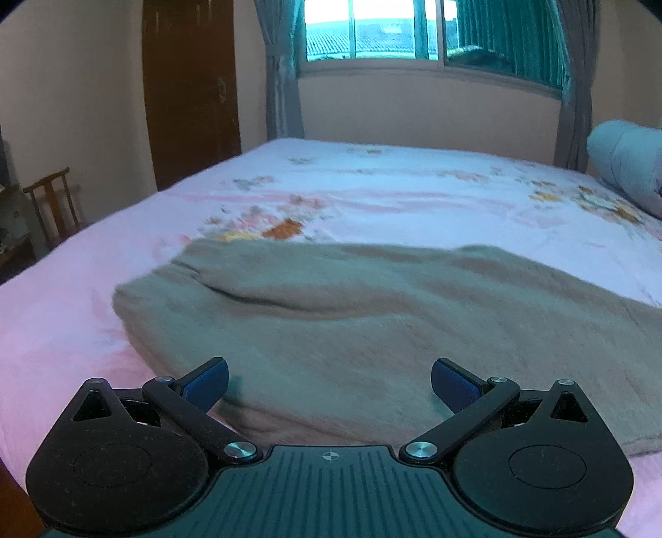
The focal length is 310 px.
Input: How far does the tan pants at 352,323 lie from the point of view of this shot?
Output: It's about 0.22 m away.
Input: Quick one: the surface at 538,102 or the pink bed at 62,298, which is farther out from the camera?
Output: That would be the surface at 538,102.
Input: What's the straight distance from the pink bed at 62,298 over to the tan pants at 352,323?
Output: Around 0.35 m, point to point.
